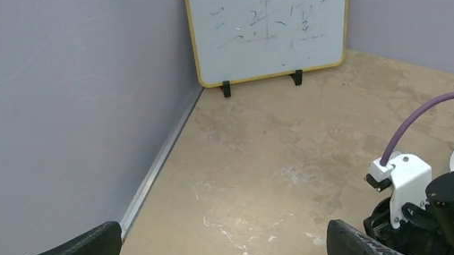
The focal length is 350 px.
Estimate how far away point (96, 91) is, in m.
0.45
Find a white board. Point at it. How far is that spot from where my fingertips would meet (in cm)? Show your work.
Where the fingertips would meet: pixel (223, 228), depth ≈ 14.8 cm
White board: pixel (267, 13), depth ≈ 62.6 cm
Ahead = object depth - fingertip depth = 62.6 - 14.8 = 47.8 cm
Right of the fingertips ≈ 5.3 cm
Down from the fingertips ≈ -30.6 cm
Total distance = √(ahead² + right² + down²) = √(47.8² + 5.3² + (-30.6)²) = 57.0 cm
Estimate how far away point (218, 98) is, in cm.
68.3
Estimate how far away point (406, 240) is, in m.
0.38
